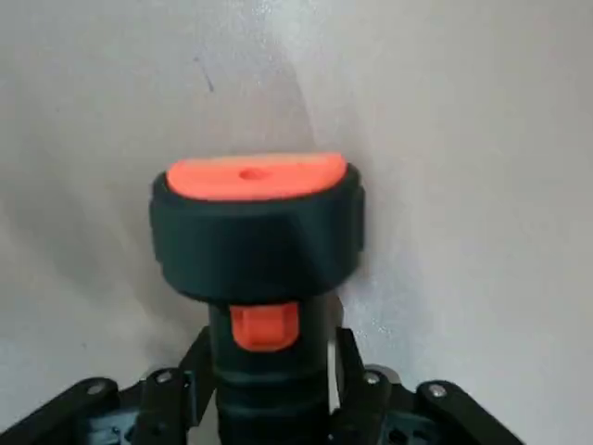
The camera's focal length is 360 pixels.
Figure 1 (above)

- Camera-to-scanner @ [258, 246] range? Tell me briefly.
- About 8.5 cm from the camera.
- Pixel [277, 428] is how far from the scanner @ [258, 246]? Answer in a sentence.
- I get 5.9 cm.
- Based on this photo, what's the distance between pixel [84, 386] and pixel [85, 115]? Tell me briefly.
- Around 9.0 cm.
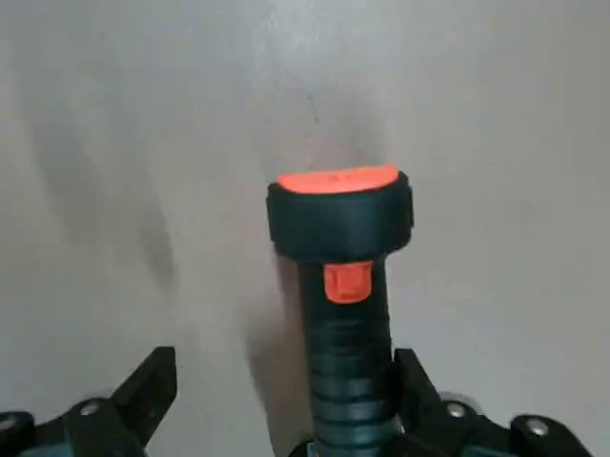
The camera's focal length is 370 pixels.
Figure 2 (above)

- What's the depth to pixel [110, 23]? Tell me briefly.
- Somewhere near 15.7 cm.
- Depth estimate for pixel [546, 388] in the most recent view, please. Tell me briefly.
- 21.0 cm or so.
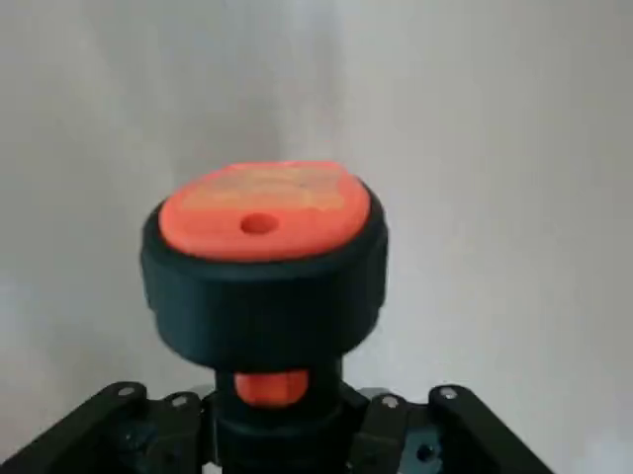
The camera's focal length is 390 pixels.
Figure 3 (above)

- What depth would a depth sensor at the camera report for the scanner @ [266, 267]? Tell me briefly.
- Looks like 7.1 cm.
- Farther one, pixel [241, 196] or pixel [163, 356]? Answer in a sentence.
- Pixel [163, 356] is farther.
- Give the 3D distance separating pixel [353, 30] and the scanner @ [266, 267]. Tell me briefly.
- Best guess: 19.8 cm.
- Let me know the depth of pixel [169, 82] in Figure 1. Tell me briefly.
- Maybe 12.5 cm.
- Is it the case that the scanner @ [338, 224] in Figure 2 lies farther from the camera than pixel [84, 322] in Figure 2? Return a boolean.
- false
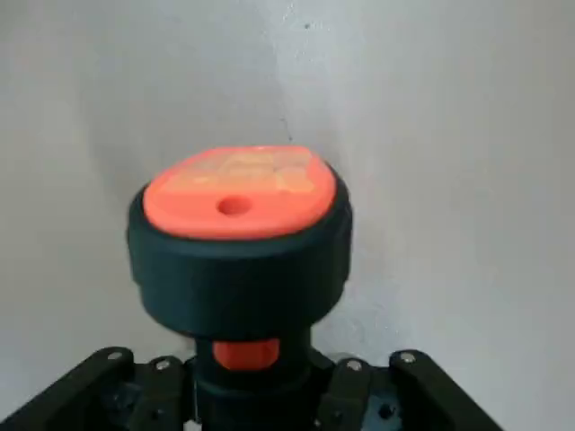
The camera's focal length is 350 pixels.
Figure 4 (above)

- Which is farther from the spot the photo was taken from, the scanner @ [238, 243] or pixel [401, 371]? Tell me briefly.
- Farther: pixel [401, 371]
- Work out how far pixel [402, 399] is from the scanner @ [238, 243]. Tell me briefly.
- Approximately 6.8 cm.
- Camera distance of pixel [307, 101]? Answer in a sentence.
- I'd say 18.3 cm.
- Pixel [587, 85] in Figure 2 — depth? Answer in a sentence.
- It's 17.5 cm away.
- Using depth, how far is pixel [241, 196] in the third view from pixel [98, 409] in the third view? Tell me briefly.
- Just about 7.0 cm.
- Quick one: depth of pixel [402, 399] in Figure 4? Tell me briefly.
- Around 9.8 cm.
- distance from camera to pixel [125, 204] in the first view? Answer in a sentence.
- I'd estimate 13.7 cm.
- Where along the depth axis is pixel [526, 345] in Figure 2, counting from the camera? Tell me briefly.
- Roughly 20.3 cm from the viewpoint.
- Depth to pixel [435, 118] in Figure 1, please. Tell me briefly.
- 13.5 cm, roughly.
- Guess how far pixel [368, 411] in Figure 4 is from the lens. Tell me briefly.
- Roughly 7.9 cm.
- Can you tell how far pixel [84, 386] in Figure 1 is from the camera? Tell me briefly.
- About 10.0 cm from the camera.
